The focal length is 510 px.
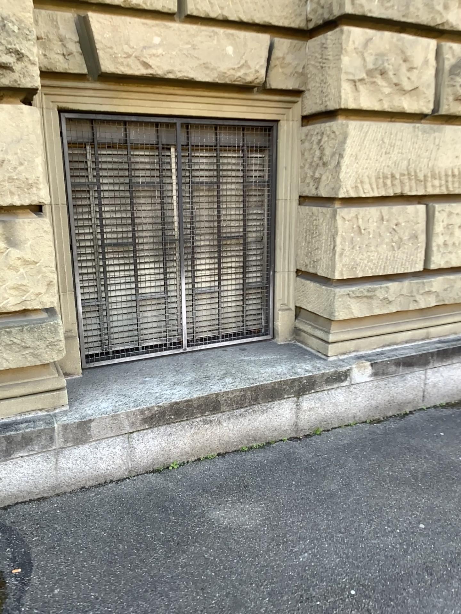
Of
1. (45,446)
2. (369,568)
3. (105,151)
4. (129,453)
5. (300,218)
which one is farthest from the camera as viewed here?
(300,218)

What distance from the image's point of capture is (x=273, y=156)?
341 centimetres

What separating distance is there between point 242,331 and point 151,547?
180 cm

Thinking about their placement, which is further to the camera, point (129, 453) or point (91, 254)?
point (91, 254)

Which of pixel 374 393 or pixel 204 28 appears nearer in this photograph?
pixel 204 28

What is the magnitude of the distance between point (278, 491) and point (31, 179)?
6.50 feet

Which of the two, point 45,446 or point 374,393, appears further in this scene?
point 374,393

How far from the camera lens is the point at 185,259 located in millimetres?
3441

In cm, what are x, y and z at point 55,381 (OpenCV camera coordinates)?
(-91, 42, 264)

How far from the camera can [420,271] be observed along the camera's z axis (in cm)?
346

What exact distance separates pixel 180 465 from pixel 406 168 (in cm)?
230

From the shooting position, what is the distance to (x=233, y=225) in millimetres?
3535

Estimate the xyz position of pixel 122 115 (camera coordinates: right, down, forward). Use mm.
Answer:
(-632, -1093, 2992)

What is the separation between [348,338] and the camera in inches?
135

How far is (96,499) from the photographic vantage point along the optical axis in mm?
2551

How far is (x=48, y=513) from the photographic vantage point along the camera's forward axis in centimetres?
244

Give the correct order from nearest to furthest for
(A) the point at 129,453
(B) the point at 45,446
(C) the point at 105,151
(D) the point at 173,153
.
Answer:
(B) the point at 45,446
(A) the point at 129,453
(C) the point at 105,151
(D) the point at 173,153

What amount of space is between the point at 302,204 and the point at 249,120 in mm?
641

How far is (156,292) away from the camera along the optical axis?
3.41 m

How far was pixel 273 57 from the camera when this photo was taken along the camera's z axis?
312 centimetres

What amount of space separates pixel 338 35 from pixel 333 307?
1.64 m

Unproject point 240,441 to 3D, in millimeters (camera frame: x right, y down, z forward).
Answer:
(62, 833, 2990)

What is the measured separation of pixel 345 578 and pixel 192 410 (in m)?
1.16
